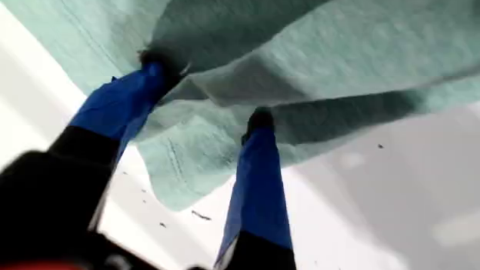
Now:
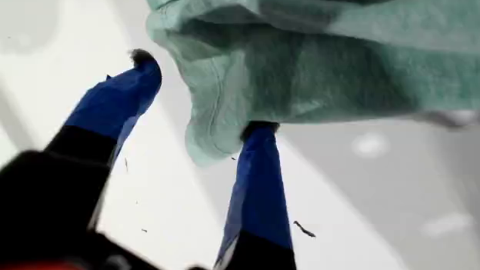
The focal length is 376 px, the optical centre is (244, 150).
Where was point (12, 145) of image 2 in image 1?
out of view
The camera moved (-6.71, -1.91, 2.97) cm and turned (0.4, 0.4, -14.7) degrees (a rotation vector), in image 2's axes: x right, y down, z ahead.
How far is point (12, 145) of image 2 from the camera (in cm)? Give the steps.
Match in image 1: out of view, so can't triangulate
Depth ≈ 27.3 cm
